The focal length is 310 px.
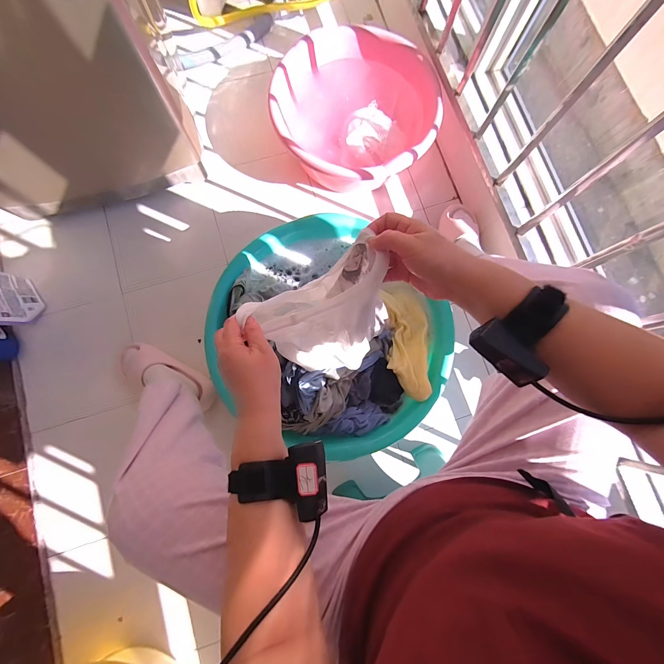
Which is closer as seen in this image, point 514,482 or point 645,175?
point 514,482

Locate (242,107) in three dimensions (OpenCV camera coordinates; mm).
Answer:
(-274, -685, 958)

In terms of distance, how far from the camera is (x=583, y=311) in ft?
0.964

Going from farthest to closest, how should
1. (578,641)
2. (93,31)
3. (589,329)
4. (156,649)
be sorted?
1. (156,649)
2. (93,31)
3. (589,329)
4. (578,641)

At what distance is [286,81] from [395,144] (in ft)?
1.085

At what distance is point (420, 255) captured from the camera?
12.93 inches

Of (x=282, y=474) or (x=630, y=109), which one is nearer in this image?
(x=282, y=474)

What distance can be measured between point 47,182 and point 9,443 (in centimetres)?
66.2

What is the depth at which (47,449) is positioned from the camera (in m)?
0.793

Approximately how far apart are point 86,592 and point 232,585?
79.4 cm

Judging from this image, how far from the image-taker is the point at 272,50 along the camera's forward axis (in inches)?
40.09

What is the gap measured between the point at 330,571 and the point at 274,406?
24.0 cm

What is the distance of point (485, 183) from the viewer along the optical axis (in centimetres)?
77.2

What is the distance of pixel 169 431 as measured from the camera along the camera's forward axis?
1.712ft

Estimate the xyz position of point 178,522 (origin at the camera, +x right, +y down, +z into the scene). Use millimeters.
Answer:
(-184, 228, 375)

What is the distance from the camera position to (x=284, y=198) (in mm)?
921

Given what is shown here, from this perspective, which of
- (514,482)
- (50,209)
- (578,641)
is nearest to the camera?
(578,641)

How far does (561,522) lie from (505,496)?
12.3cm

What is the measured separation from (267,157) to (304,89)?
20.9 cm

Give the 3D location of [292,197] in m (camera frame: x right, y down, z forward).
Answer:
(-0.116, -0.397, 0.924)

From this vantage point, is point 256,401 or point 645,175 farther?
point 645,175

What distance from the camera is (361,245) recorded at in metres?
0.379

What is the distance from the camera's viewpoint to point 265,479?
0.987ft
